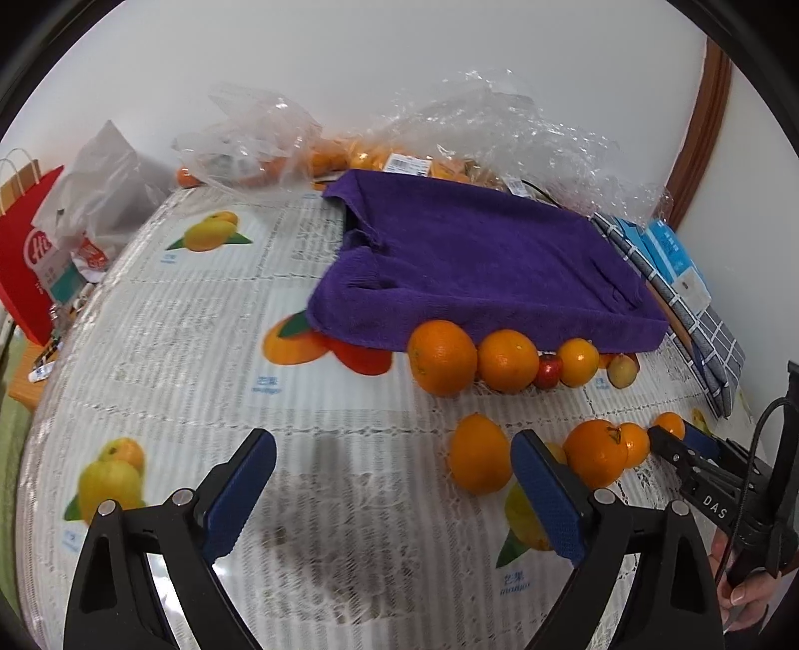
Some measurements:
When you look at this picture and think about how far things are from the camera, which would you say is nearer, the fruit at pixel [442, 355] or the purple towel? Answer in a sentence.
The fruit is nearer the lens.
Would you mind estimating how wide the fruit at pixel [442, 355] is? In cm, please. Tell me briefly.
Somewhere near 3.7cm.
